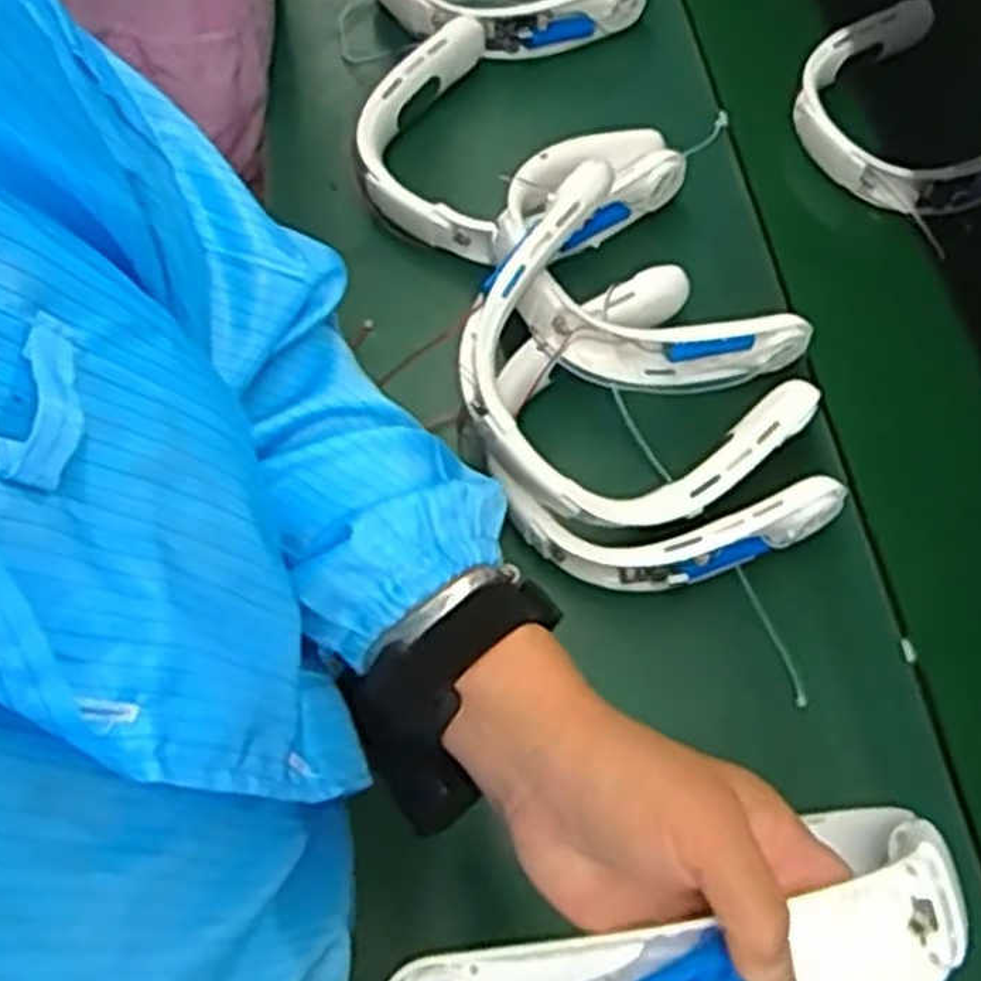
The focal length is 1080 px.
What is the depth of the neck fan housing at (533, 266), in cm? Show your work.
Endpoints: (504, 258), (722, 497)
Physical size ≈ 21.2 cm
Apparent size = sqrt((722 - 504)^2 + (497 - 258)^2) = 323 px
Depth = focal length * physical size / apparent size = 1080 * 21.2 / 323 = 70.9 cm
